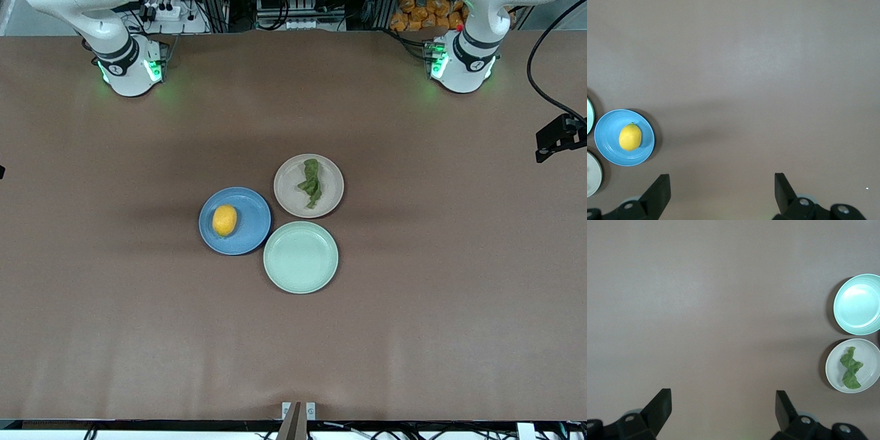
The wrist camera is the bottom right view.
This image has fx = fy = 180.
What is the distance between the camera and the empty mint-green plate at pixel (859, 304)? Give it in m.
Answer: 0.590 metres
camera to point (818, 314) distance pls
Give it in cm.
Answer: 60.4 centimetres
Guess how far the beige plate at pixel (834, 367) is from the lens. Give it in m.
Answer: 0.628 metres
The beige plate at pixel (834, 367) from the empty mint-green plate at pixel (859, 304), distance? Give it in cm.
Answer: 23.2 centimetres
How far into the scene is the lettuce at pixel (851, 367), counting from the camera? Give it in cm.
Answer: 60.5 centimetres
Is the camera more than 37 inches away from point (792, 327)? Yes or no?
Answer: no
